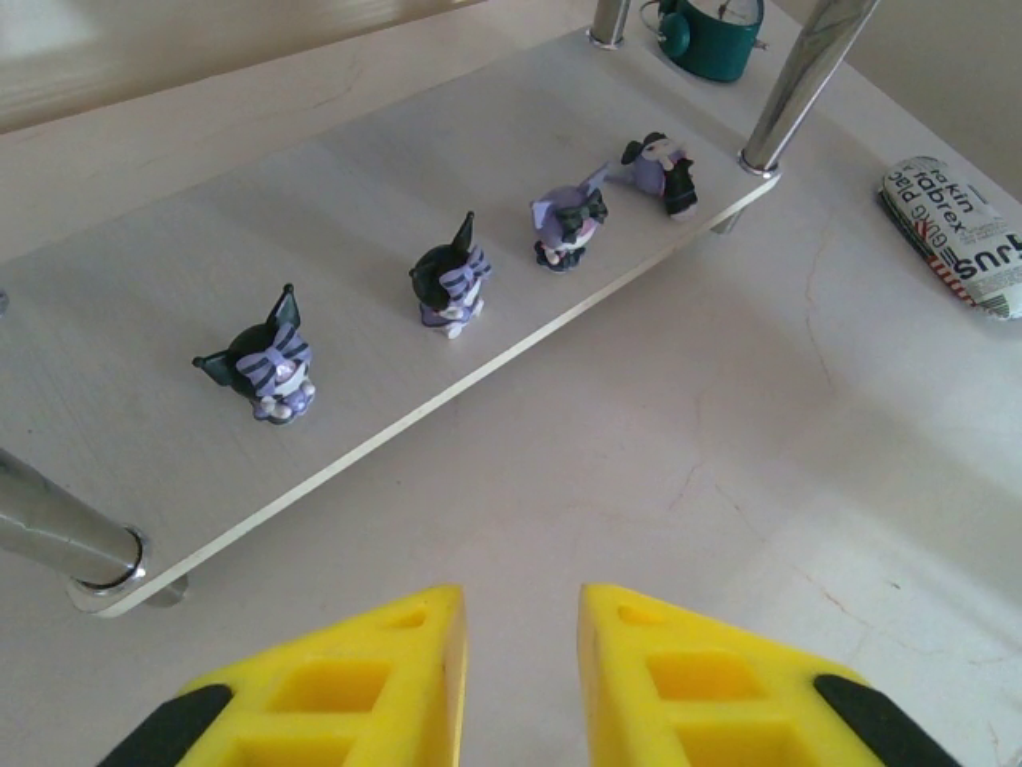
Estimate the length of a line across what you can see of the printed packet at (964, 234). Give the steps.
Actual span ≈ 6.6 cm
Endpoints: (931, 268), (992, 207)
Span in pixels = sqrt((992 - 931)^2 + (268 - 207)^2) = 86 px
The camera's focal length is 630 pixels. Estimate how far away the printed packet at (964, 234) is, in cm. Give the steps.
Depth = focal length * actual span / span in pixels = 630 * 6.6 / 86 = 48.3 cm
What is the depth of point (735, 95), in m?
0.589
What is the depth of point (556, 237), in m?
0.343
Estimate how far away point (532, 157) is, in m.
0.424
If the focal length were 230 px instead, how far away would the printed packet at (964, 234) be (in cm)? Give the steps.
Depth = focal length * actual span / span in pixels = 230 * 6.6 / 86 = 17.7 cm
